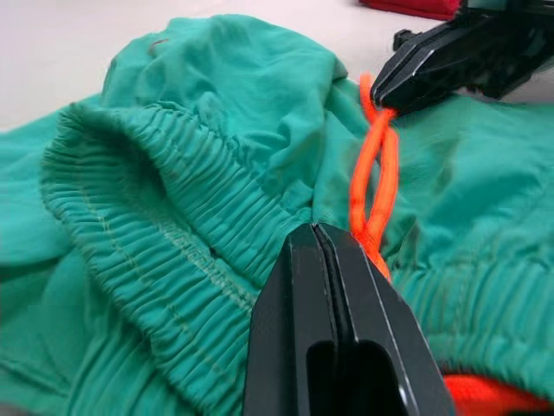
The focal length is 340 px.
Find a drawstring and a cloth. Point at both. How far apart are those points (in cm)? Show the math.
Drawstring: pixel (382, 138), depth ≈ 13.8 cm
Cloth: pixel (218, 142), depth ≈ 10.7 cm
Offset across the image ≈ 6.2 cm
Depth offset = 13.8 - 10.7 = 3.1 cm
Distance = √(offset across the image² + depth offset²) = √(6.2² + 3.1²) = 6.9 cm
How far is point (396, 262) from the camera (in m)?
0.097
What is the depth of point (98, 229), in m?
0.082
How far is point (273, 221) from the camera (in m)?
0.102
